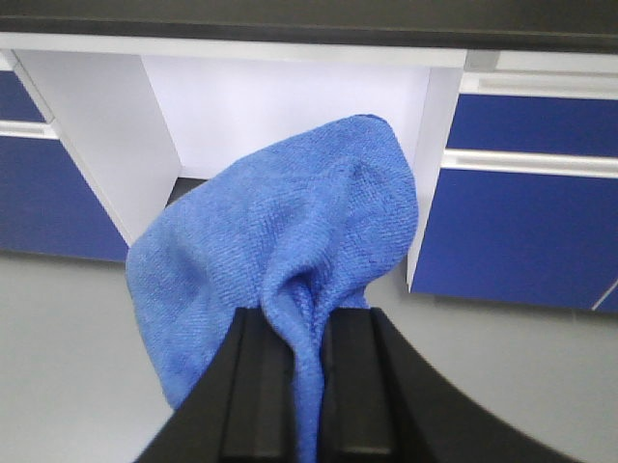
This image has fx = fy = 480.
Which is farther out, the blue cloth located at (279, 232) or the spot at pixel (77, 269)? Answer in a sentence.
Of the two, the blue cloth located at (279, 232) and the spot at pixel (77, 269), the farther is the spot at pixel (77, 269).
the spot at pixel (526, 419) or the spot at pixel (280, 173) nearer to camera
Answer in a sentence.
In the depth comparison of the spot at pixel (526, 419) and the spot at pixel (280, 173), the closer one is the spot at pixel (280, 173).
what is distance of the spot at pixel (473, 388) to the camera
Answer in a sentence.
The spot at pixel (473, 388) appears at a camera distance of 106.1 centimetres.
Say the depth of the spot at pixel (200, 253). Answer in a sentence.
Measured from the camera, the spot at pixel (200, 253) is 13.7 centimetres away.
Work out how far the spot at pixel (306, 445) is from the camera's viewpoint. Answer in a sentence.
The camera's distance to the spot at pixel (306, 445) comes out to 9.4 centimetres.
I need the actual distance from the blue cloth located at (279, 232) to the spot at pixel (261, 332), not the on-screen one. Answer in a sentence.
The 3D distance between the blue cloth located at (279, 232) and the spot at pixel (261, 332) comes to 3.2 centimetres.
